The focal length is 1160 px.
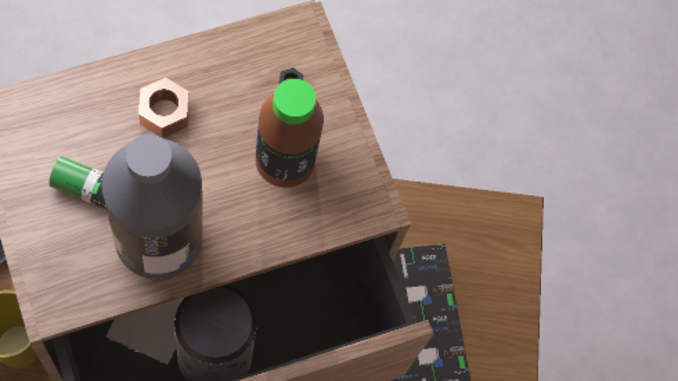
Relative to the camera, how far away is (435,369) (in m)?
1.362

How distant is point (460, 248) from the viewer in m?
1.459

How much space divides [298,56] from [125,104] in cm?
15.0

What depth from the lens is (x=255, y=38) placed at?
97.6cm

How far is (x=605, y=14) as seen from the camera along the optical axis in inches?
97.51

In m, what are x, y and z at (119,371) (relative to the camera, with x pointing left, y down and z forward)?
(0.195, 0.161, 1.019)

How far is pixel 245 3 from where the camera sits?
240.1 centimetres

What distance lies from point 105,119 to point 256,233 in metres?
0.156

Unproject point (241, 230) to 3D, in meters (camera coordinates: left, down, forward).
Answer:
(0.077, 0.032, 0.912)

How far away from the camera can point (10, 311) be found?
1315 millimetres

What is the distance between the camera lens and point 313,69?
0.971 meters

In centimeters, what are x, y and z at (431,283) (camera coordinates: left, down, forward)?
(-11.0, 11.1, 140.1)

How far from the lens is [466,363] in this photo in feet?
4.492

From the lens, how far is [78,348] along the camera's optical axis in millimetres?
1023
